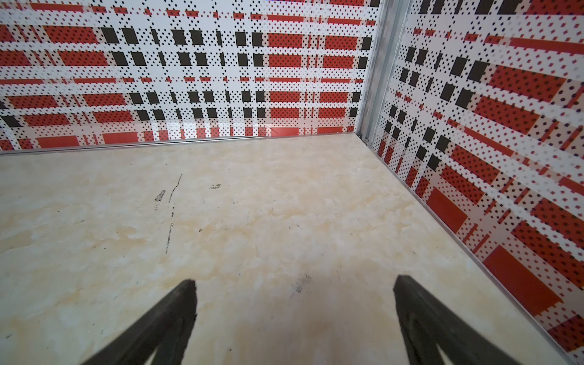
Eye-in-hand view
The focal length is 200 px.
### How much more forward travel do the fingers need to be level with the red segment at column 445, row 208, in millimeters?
218 mm.

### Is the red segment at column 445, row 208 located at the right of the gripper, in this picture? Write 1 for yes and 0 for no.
1

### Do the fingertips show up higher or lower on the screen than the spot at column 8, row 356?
Higher.

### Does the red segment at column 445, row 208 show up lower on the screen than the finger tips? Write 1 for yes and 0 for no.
0.

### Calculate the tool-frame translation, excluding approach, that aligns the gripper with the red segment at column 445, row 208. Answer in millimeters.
Right by 252 mm; down by 107 mm.

